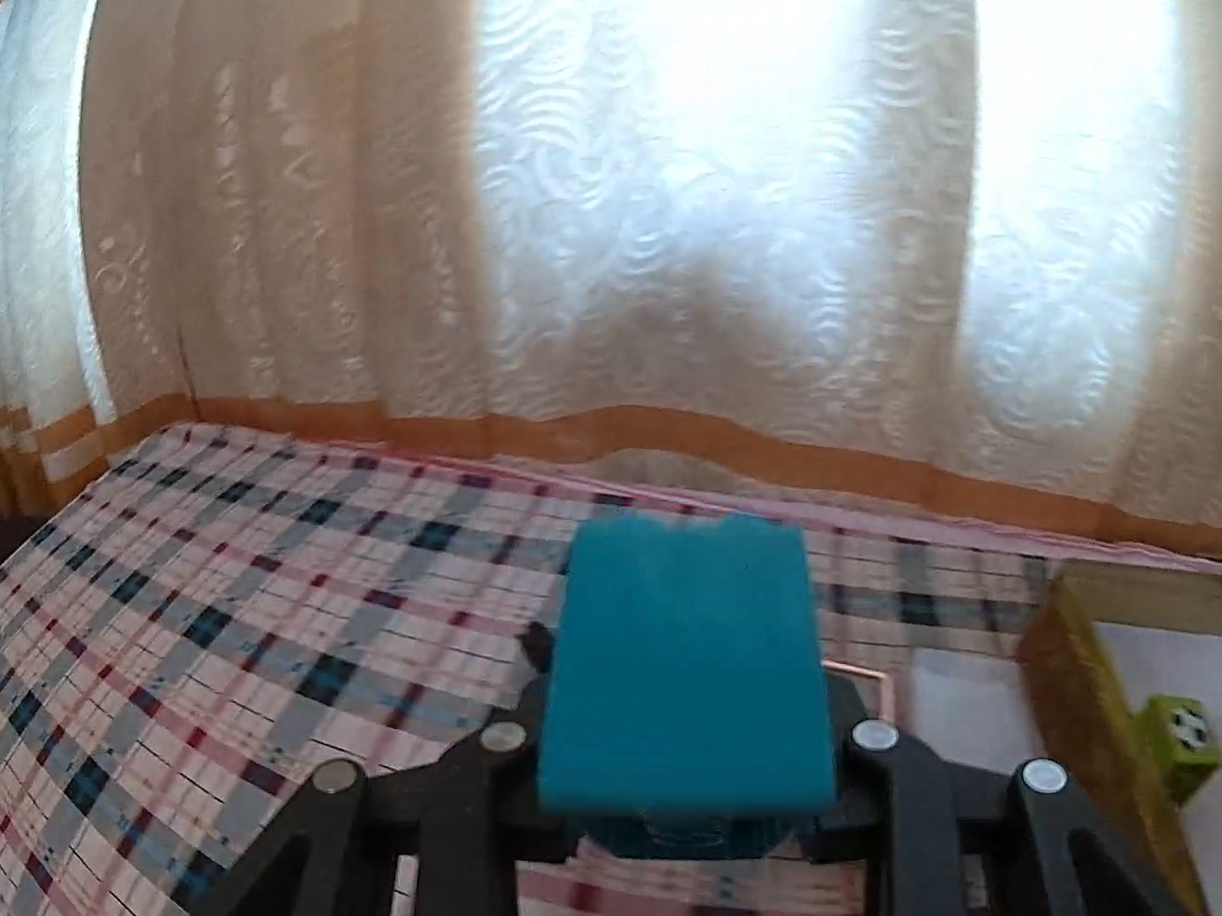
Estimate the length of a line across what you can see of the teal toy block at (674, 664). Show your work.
Physical size: about 3.7 cm
Edges: (552, 661), (823, 669)
Apparent size = sqrt((823 - 552)^2 + (669 - 661)^2) = 271 px
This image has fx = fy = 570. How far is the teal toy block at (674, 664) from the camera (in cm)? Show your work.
Distance from the camera = focal length * physical size / apparent size = 570 * 3.7 / 271 = 7.8 cm
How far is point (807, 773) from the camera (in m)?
0.06
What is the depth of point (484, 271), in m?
0.29
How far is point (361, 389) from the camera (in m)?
0.35
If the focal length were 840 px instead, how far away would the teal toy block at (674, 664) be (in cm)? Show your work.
Distance from the camera = focal length * physical size / apparent size = 840 * 3.7 / 271 = 11.5 cm
